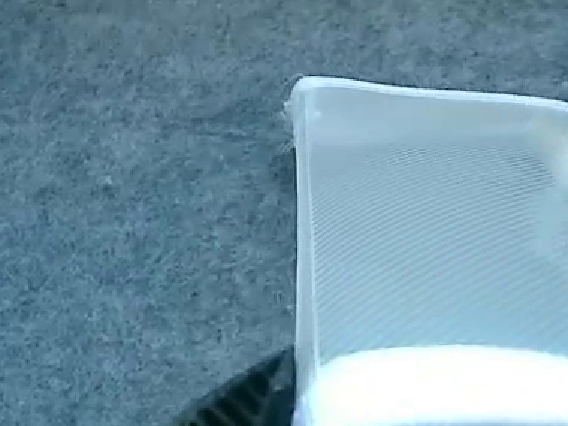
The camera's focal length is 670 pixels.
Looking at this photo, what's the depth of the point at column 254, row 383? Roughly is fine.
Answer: Depth: 5 in.
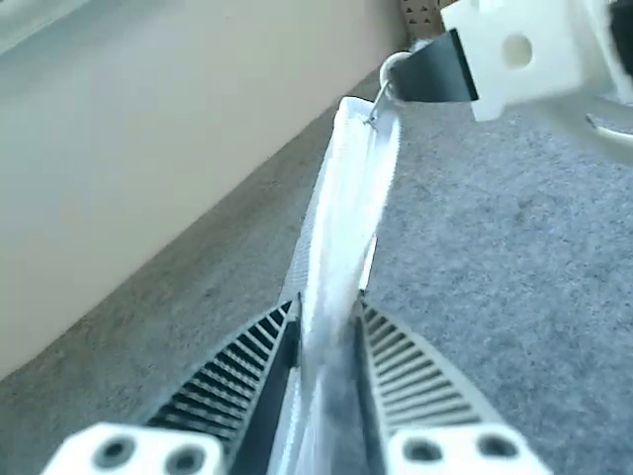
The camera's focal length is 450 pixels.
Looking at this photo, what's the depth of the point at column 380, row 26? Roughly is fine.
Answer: Depth: 25 in.
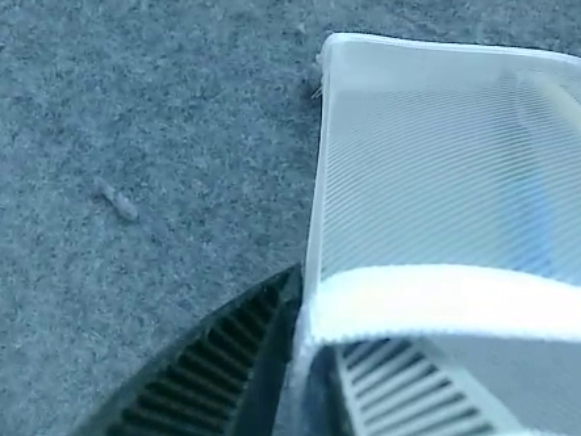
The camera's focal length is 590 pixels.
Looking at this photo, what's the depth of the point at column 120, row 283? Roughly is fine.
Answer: Depth: 12 in.
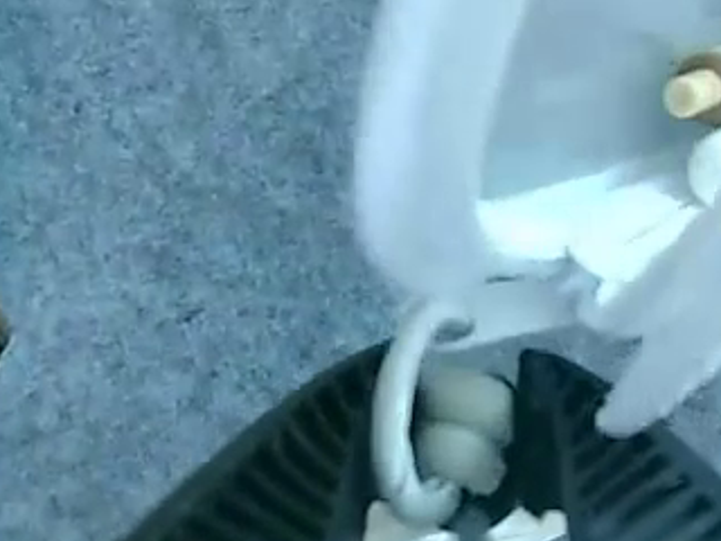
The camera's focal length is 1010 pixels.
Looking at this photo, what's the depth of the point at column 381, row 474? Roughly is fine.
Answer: Depth: 4 in.
